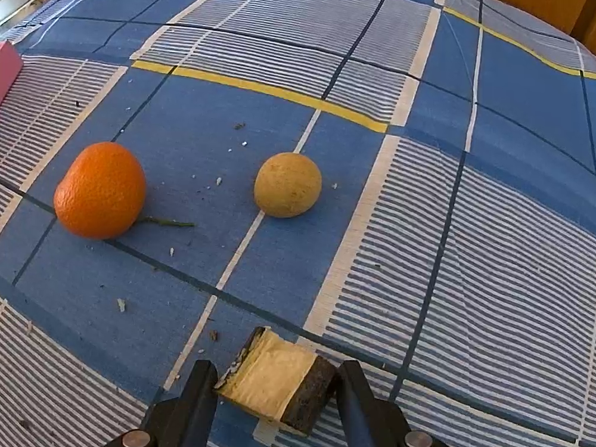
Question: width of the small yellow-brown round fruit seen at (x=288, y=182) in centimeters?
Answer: 2.6 cm.

